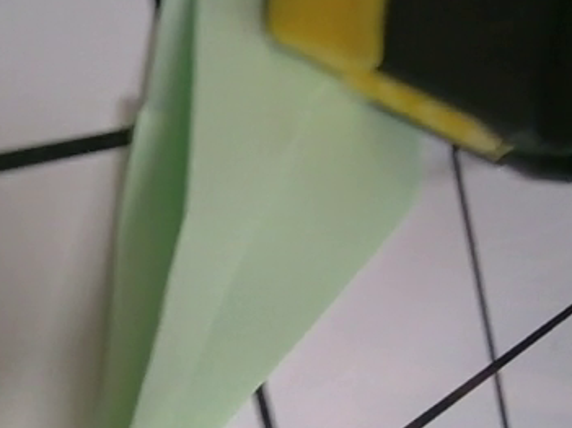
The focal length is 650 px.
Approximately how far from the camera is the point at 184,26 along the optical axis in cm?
14.9

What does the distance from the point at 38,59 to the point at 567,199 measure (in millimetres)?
217

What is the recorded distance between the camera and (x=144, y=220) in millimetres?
137

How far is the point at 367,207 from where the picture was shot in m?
0.186

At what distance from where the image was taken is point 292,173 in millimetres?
167

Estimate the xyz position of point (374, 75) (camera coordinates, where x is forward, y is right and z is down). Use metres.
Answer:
(0.151, 0.020, -0.031)

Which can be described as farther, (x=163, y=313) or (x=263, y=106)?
(x=263, y=106)

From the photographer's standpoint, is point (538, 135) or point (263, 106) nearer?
point (538, 135)

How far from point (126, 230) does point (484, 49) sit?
0.081m

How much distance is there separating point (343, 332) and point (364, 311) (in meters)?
0.010

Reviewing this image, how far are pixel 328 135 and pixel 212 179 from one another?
0.135 ft

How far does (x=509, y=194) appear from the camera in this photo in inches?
9.35

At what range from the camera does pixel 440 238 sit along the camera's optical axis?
208 millimetres

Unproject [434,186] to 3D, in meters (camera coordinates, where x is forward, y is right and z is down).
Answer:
(0.208, 0.046, -0.008)

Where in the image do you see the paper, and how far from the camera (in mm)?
(238,253), 153 mm

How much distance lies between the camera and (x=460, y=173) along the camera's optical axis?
21.8 centimetres

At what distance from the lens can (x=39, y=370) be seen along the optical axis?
11.8cm
